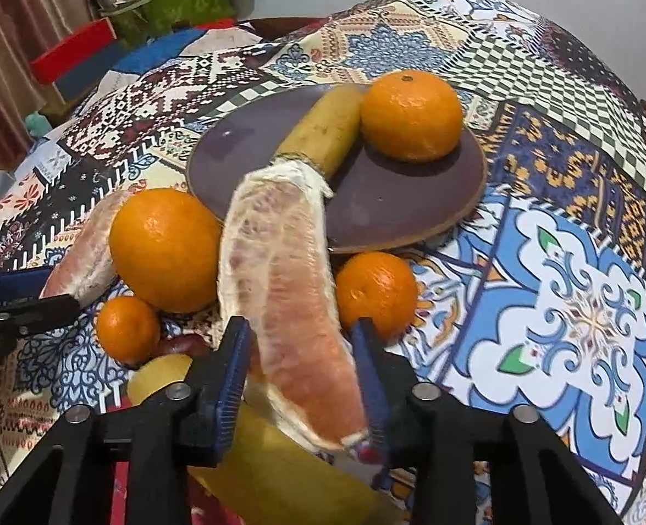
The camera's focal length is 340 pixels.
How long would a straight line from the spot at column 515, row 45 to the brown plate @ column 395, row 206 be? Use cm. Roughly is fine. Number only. 37
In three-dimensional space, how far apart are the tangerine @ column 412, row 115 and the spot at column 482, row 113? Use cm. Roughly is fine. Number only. 10
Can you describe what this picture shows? Black gripper jaws with blue pads are around a peeled piece of citrus fruit, with more fruit and a dark plate on a patterned cloth.
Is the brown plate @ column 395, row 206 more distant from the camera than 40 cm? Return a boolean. False
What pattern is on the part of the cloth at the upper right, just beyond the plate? Green and white checks
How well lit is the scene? It is evenly and brightly lit, so the fruit and the cloth are easy to see.
